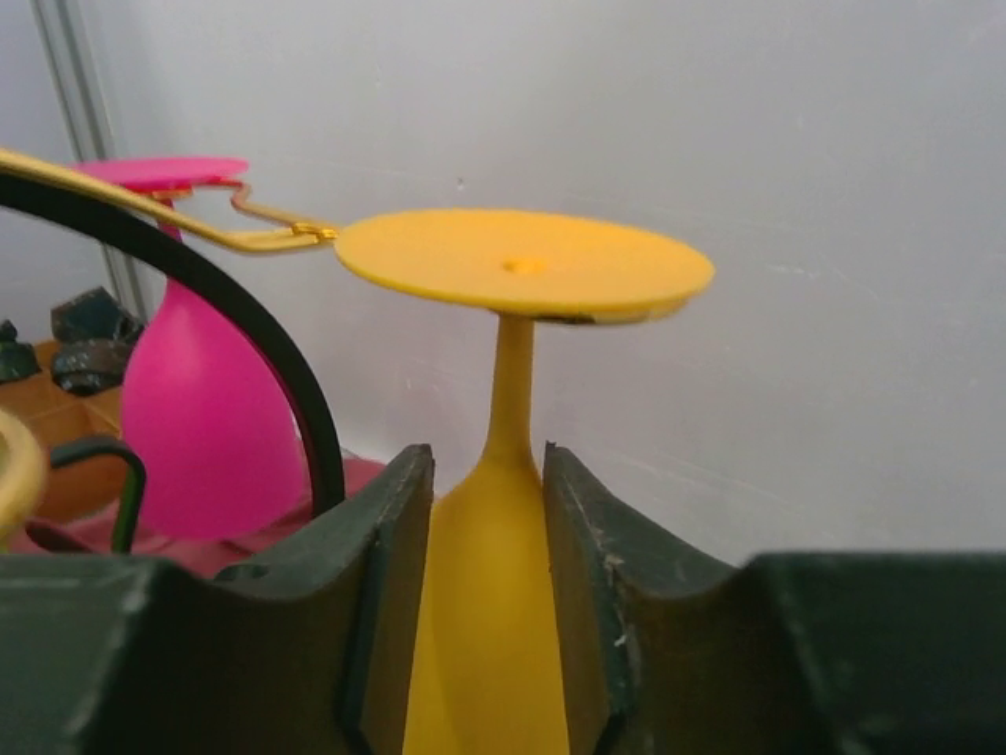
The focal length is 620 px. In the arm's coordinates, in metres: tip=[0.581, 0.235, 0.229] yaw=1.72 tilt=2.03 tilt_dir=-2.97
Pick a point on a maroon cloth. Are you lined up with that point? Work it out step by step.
Maroon cloth: pixel (85, 535)
Going straight down, the gripper lands at: (485, 458)
Gap right in the picture ≈ -0.247 m
Gap up in the picture ≈ 0.180 m, after correcting for the viewing angle (in raw pixels, the point is below the landing spot)
Picture right, in the arm's axes = (cos(yaw), sin(yaw)) = (cos(1.72), sin(1.72)) = (-0.149, 0.989)
Picture up, in the arm's axes = (-sin(yaw), cos(yaw)) = (-0.989, -0.149)
Move = gap right * picture right + gap up * picture up = -0.247 * (-0.149, 0.989) + 0.180 * (-0.989, -0.149) = (-0.141, -0.271) m
Goal = tip + move = (0.581, 0.235) + (-0.141, -0.271) = (0.440, -0.036) m
Distance to move = sqrt((-0.141)^2 + (-0.271)^2) = 0.305 m
Lined up (within 0.02 m)? 0.305 >= 0.02, so no
